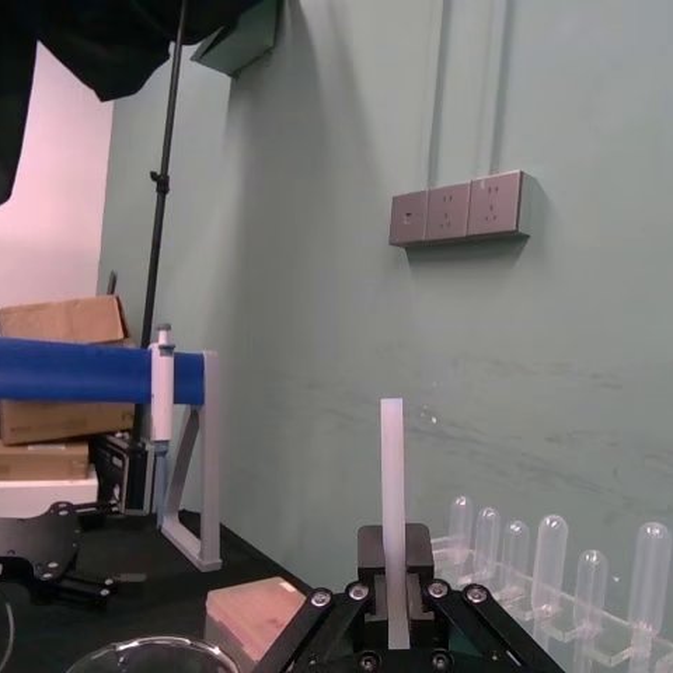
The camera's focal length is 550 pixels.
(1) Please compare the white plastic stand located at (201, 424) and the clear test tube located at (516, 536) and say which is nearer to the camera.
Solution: The clear test tube.
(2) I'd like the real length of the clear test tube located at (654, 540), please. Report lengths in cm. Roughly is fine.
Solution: Around 5 centimeters.
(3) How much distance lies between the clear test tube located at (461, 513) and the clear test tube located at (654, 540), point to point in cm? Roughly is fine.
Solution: Around 12 centimeters.
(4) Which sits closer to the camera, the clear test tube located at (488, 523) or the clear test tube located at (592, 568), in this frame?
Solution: The clear test tube located at (592, 568).
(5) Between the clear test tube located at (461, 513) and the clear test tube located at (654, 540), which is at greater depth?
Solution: The clear test tube located at (461, 513).
